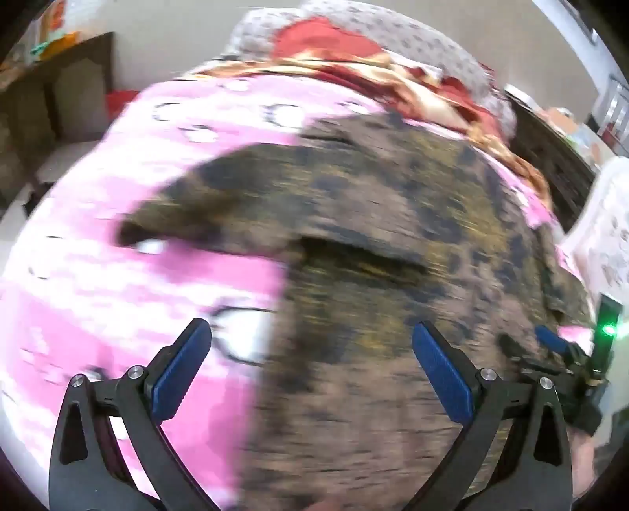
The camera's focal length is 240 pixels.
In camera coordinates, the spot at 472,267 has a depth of 19.4 cm.
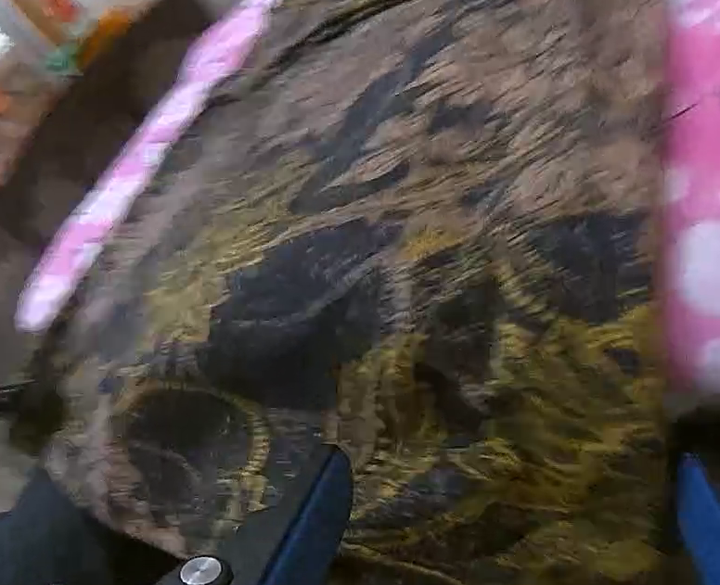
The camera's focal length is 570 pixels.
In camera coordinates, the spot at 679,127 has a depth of 12.3 cm.
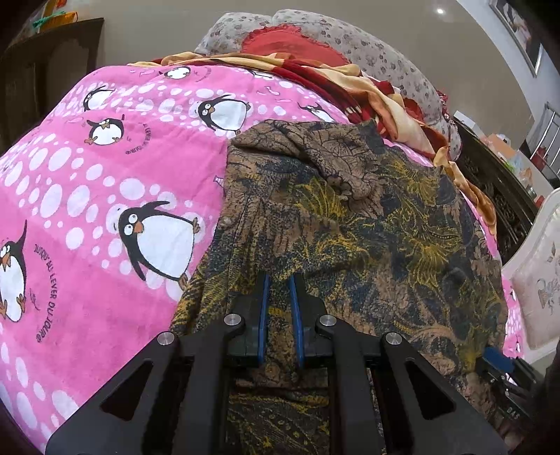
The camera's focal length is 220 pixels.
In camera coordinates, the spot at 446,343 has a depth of 11.3 cm.
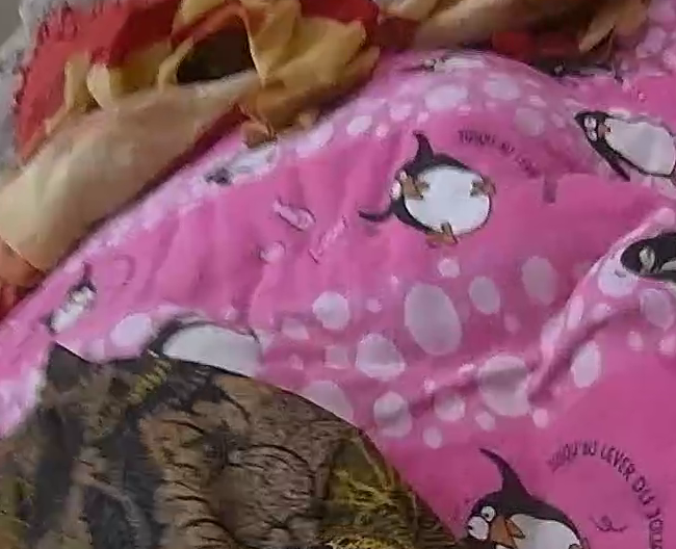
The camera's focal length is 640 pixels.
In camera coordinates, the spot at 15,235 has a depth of 36.6 cm.
